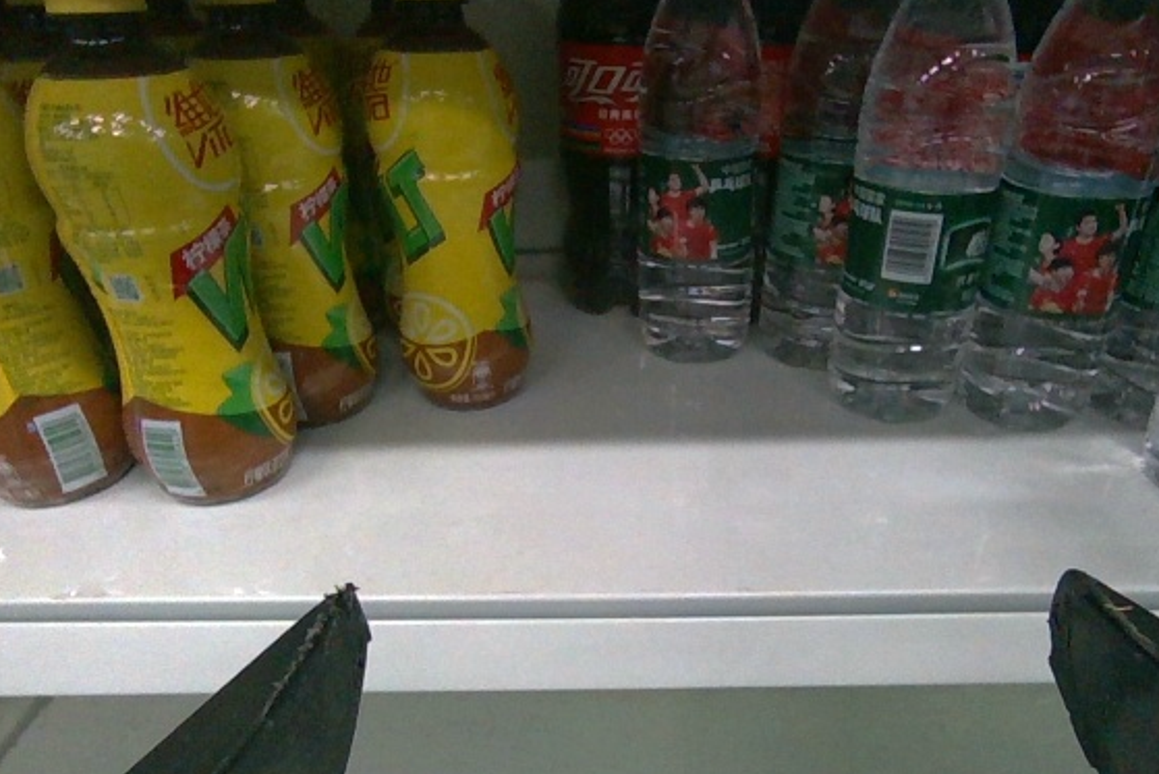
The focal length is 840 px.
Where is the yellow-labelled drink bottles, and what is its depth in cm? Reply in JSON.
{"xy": [214, 210], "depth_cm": 29.9}
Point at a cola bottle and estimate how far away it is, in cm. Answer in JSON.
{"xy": [606, 127], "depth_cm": 46.1}
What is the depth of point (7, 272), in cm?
30.3
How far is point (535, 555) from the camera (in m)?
0.329
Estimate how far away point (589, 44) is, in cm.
44.4
